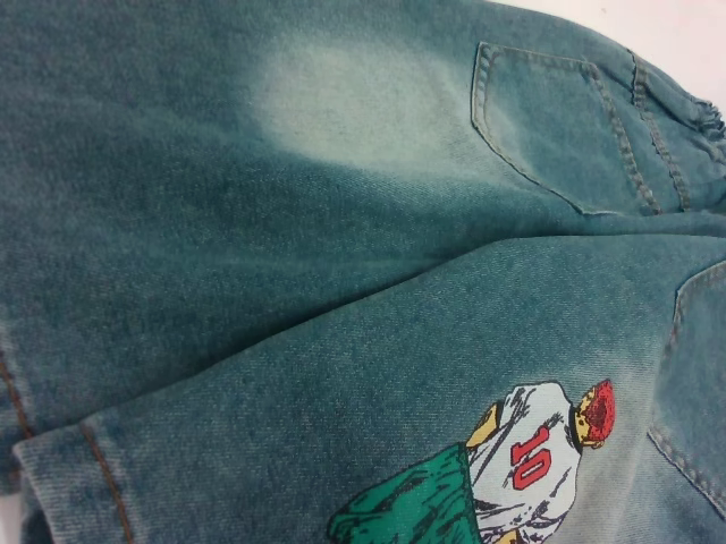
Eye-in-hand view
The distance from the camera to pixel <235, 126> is 9.7 inches.
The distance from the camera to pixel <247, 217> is 9.1 inches.
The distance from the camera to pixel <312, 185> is 9.7 inches.
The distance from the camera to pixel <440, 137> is 12.2 inches.
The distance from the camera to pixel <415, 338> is 9.1 inches.
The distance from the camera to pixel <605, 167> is 14.8 inches.
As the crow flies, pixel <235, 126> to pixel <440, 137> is 4.1 inches.
